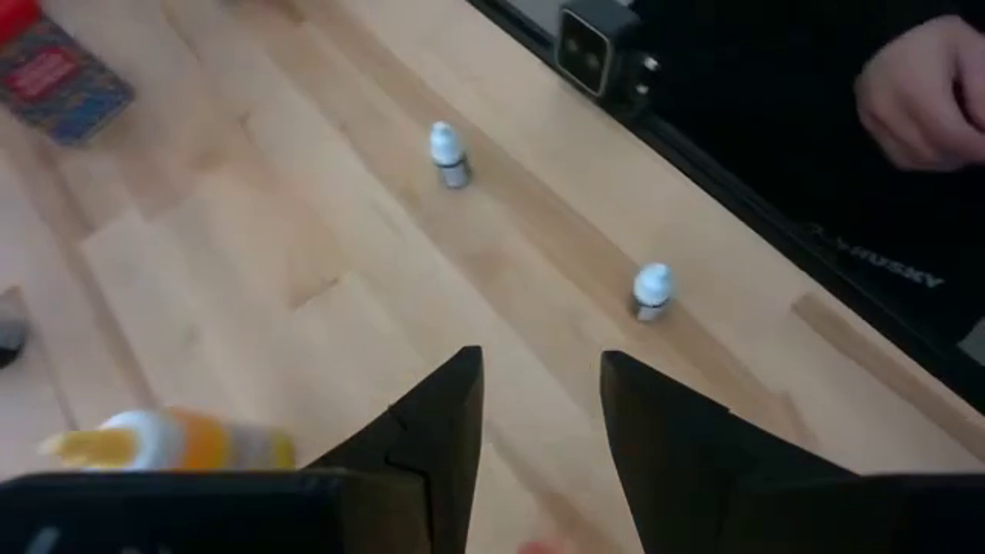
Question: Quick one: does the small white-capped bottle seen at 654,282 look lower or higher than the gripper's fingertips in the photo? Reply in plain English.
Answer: The small white-capped bottle seen at 654,282 is higher in the photo.

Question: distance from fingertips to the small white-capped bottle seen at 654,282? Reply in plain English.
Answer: The small white-capped bottle seen at 654,282 lies roughly 13.7cm from the fingertips.

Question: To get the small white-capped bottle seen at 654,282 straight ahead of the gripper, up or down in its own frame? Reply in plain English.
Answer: In the tool frame, the vertical direction toward the small white-capped bottle seen at 654,282 is down.

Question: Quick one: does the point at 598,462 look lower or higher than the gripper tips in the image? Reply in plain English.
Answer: In the image, the point at 598,462 appears lower than the gripper tips.

